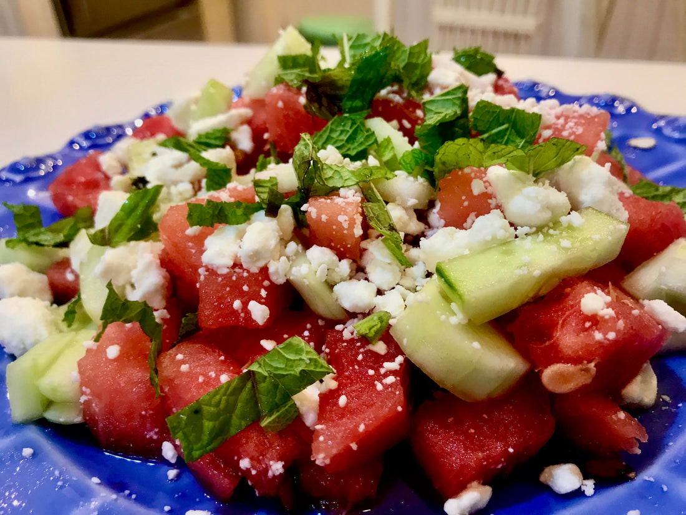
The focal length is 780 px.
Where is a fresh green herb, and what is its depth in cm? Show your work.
Pixel: (249, 398)
Endpoints: (180, 441), (319, 357)
Apparent size = √((319 − 180)² + (441 − 357)²) = 162 px
True size ≈ 3.3 cm
Distance from the camera = focal length × true size ÷ apparent size = 780 × 3.3 ÷ 162 = 15.9 cm
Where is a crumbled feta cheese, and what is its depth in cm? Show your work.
Pixel: (526, 198)
Endpoints: (486, 176), (562, 215)
Apparent size = √((562 − 486)² + (215 − 176)²) = 85 px
True size ≈ 1.8 cm
Distance from the camera = focal length × true size ÷ apparent size = 780 × 1.8 ÷ 85 = 16.5 cm
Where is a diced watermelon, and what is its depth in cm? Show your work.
Pixel: (585, 336)
Endpoints: (512, 331), (664, 340)
Apparent size = √((664 − 512)² + (340 − 331)²) = 152 px
True size ≈ 3.1 cm
Distance from the camera = focal length × true size ÷ apparent size = 780 × 3.1 ÷ 152 = 15.9 cm
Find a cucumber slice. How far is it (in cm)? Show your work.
Pixel: (529, 265)
Endpoints: (448, 296), (627, 226)
Apparent size = √((627 − 448)² + (296 − 226)²) = 192 px
True size ≈ 3.9 cm
Distance from the camera = focal length × true size ÷ apparent size = 780 × 3.9 ÷ 192 = 15.8 cm
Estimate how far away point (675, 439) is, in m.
0.164
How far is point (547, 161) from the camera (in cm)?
17.5
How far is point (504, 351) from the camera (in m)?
0.159
